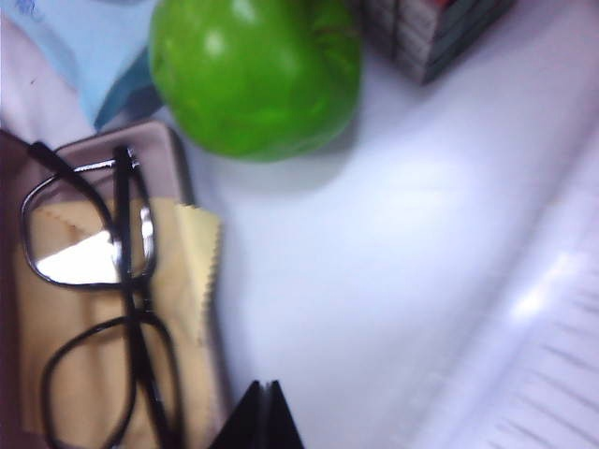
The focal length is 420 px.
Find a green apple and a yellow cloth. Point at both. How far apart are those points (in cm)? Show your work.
Green apple: at (258, 69), depth: about 13.0 cm
Yellow cloth: at (193, 272), depth: about 18.6 cm
Difference in the image plane: about 7.7 cm
Depth difference = 18.6 - 13.0 = 5.6 cm
Total distance = sqrt(difference in the image plane^2 + depth difference^2) = sqrt(7.7^2 + 5.6^2) = 9.5 cm
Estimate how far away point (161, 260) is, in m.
0.19
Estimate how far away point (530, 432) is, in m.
0.15
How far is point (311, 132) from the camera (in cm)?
15.0
